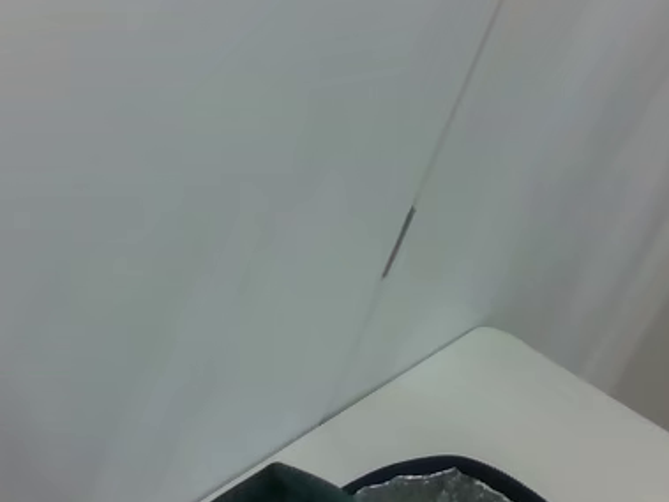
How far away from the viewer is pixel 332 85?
41.6 cm

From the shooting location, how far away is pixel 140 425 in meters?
0.440

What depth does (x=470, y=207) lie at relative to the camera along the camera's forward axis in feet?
2.080

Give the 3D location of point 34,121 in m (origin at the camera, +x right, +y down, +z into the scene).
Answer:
(-0.081, -0.035, 0.290)

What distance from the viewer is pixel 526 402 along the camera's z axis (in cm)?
74.7

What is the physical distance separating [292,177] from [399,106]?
0.240 ft

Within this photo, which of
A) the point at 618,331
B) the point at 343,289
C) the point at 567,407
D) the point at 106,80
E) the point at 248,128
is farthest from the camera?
the point at 618,331

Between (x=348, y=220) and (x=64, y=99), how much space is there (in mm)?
222

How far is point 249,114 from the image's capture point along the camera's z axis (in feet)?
1.239

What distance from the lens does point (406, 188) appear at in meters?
0.535

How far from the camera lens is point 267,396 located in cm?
54.1

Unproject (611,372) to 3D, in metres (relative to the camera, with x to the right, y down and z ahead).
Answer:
(0.410, 0.180, 1.612)

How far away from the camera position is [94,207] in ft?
1.092

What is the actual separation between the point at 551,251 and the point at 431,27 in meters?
0.439

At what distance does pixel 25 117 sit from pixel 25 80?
0.011 metres

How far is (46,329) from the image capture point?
0.346 metres

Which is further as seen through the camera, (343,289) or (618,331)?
(618,331)

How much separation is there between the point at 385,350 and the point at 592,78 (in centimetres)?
21.3

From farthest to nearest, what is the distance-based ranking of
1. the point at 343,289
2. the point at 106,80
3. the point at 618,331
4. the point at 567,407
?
1. the point at 618,331
2. the point at 567,407
3. the point at 343,289
4. the point at 106,80

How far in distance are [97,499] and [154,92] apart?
0.651 feet

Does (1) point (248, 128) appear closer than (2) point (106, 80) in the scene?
No

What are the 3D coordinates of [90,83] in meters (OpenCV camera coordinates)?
(-0.068, -0.047, 0.301)

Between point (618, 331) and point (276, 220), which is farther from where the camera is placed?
point (618, 331)
